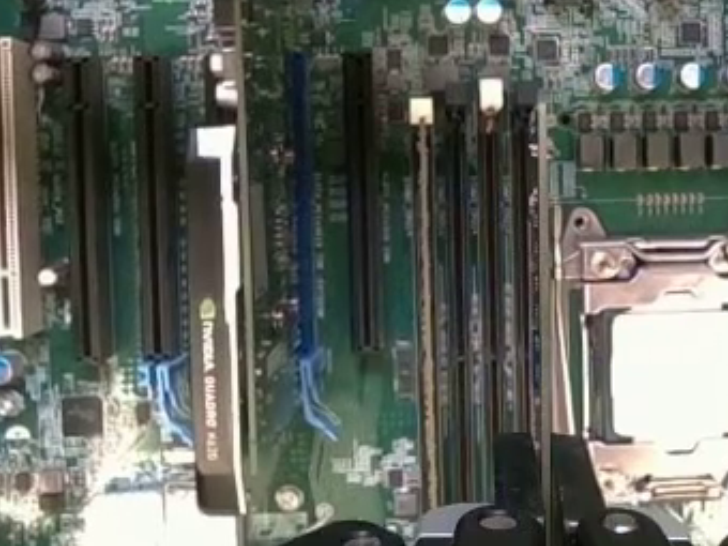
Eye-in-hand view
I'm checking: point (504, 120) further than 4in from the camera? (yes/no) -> yes
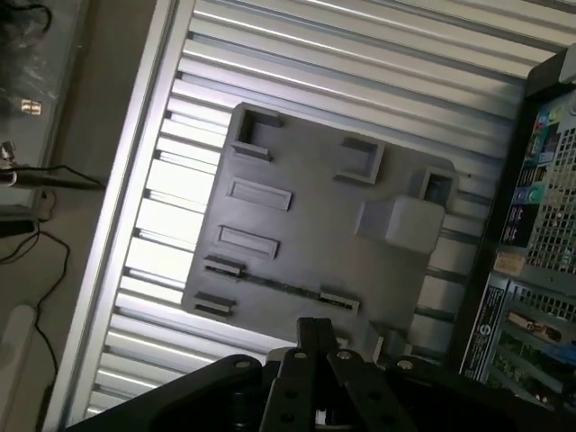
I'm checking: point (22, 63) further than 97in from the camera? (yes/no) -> no
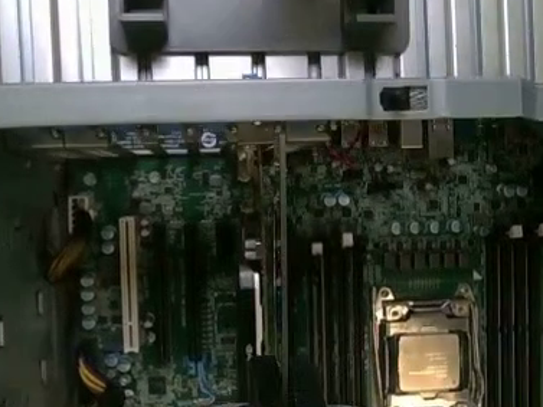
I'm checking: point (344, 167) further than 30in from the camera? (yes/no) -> no
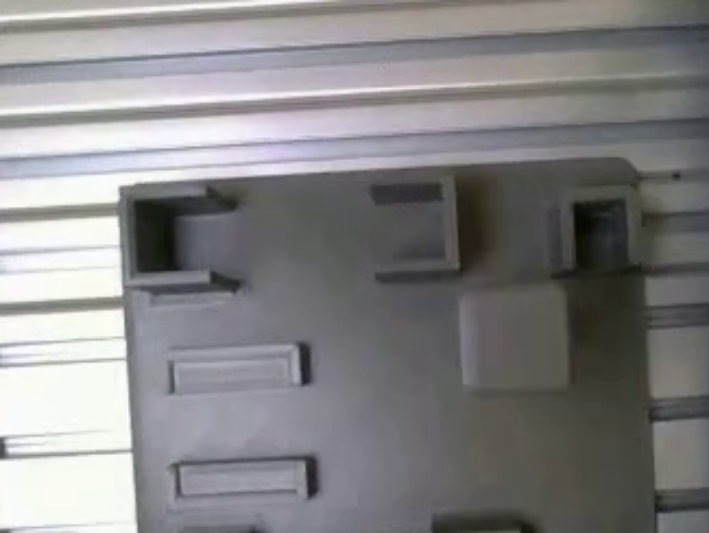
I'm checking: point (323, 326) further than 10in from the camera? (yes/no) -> yes
